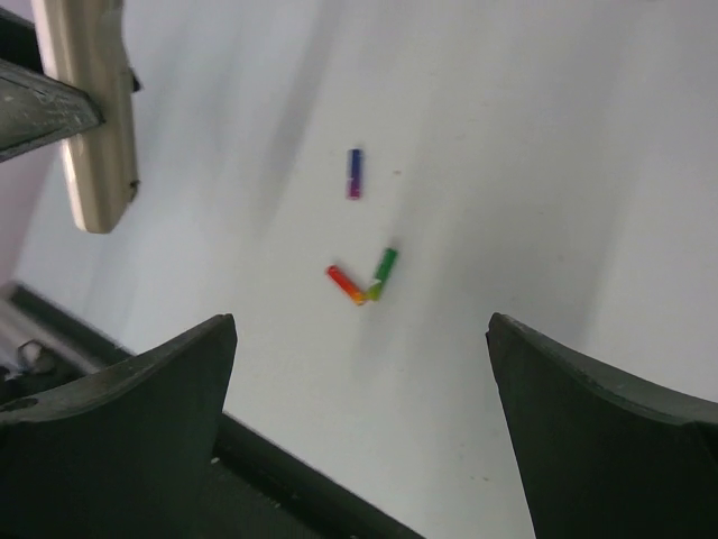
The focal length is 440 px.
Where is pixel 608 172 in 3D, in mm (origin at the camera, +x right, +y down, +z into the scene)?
(157, -64, 280)

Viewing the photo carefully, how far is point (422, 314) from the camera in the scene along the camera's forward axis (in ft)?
1.070

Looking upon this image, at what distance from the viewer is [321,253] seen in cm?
38.1

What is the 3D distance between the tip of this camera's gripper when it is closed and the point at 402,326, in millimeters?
187

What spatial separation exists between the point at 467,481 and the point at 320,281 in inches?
7.47

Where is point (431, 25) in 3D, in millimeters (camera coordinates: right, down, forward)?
(56, -207, 365)

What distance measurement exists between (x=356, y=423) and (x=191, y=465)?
24.0 centimetres

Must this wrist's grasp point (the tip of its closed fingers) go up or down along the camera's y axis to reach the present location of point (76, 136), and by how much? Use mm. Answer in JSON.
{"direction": "up", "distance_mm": 77}

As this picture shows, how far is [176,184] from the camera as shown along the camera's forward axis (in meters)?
0.496

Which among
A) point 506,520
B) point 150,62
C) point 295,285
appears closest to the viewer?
point 506,520

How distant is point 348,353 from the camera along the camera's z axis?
1.153 ft

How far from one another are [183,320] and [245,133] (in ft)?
0.671

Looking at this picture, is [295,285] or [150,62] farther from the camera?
[150,62]

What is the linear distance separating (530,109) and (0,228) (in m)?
0.761

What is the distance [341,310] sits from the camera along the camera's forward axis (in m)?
0.362

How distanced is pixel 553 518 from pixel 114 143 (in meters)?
0.220

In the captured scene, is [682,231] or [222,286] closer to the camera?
[682,231]

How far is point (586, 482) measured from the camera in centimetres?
8.4

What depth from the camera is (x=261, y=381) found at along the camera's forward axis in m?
0.390

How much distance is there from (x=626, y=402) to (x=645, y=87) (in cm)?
28.2

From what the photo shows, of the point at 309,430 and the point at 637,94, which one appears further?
the point at 309,430

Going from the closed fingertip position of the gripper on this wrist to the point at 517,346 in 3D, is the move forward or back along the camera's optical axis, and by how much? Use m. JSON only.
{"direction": "back", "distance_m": 0.029}

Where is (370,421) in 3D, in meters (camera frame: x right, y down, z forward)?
(0.005, 0.113, 0.332)

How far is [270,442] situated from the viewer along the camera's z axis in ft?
1.233

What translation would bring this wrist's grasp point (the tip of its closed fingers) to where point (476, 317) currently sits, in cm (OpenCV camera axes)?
(7.9, 1.4, 15.7)

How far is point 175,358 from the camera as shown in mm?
103

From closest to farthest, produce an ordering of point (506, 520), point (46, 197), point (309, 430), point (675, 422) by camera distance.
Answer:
point (675, 422), point (506, 520), point (309, 430), point (46, 197)
